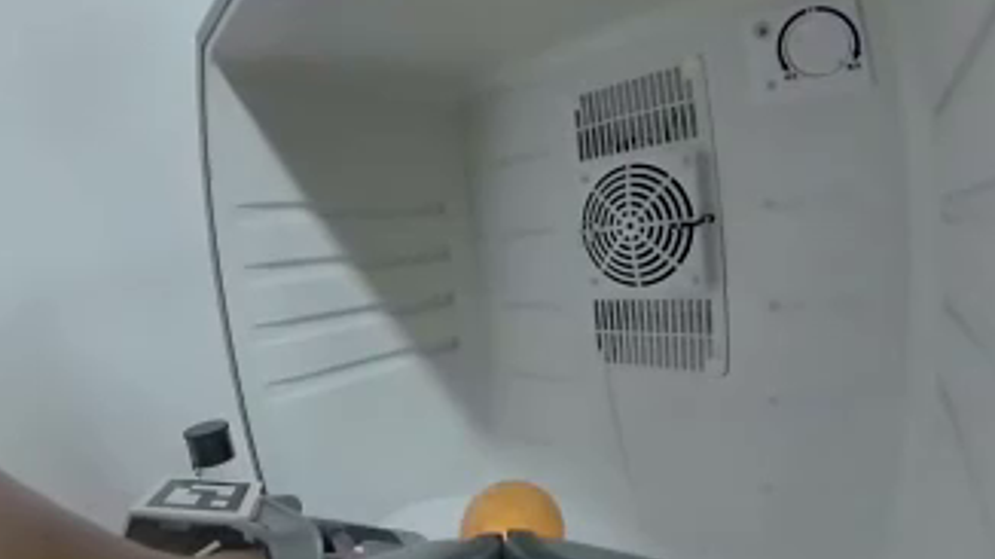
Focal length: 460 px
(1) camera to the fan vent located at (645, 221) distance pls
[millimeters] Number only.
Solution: 282
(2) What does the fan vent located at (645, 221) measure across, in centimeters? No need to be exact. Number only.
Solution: 8
